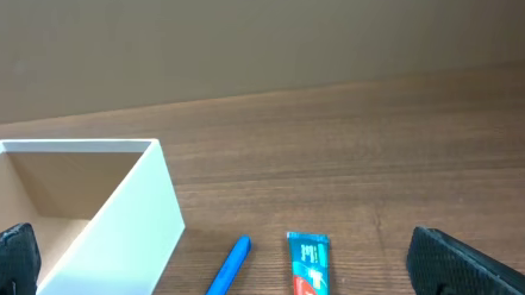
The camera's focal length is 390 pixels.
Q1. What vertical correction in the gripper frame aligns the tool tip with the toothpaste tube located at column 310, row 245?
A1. down: 17 centimetres

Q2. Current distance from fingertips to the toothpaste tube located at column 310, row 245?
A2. 25 centimetres

